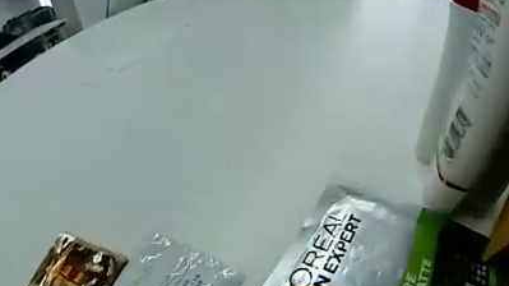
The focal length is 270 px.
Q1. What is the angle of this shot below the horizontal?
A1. 41°

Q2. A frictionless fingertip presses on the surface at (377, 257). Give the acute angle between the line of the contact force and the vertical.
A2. 3°

